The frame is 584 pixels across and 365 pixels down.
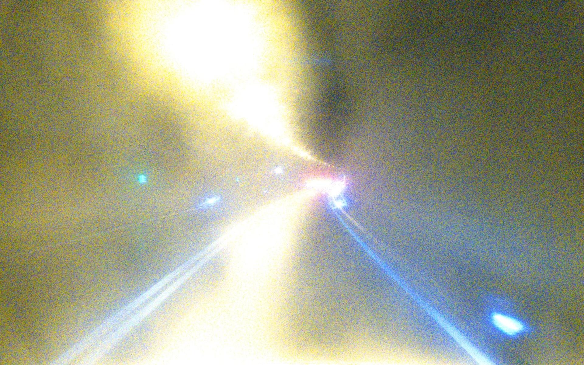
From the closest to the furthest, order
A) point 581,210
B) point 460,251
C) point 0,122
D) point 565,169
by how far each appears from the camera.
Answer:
point 581,210 < point 565,169 < point 460,251 < point 0,122

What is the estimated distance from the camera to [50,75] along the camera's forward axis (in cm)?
1326

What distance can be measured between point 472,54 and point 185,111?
732 inches

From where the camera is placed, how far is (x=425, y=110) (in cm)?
1295

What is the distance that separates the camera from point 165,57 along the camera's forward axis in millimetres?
15973

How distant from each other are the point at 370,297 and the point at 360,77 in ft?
39.5

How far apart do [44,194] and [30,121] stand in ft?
6.55

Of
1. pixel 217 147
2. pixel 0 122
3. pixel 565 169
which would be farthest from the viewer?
pixel 217 147

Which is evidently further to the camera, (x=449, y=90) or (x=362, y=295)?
(x=449, y=90)

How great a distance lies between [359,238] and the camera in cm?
1321

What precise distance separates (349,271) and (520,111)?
12.0 feet

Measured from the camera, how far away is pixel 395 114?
658 inches

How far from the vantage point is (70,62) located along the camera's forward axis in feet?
44.9

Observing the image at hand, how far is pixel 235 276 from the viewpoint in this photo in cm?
760

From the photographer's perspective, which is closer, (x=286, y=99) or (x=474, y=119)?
(x=474, y=119)

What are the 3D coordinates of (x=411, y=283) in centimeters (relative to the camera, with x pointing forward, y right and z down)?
(748, 175, 152)

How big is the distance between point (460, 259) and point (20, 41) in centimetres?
1063

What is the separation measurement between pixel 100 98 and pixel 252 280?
11.5m

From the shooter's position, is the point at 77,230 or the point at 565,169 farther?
the point at 77,230

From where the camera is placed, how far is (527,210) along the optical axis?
7.19 metres

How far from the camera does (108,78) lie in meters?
16.1

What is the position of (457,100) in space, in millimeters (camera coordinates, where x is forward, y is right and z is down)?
(10383, 3408, -1601)

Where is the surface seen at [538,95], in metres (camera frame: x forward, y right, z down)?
(7.00, 3.44, -1.14)
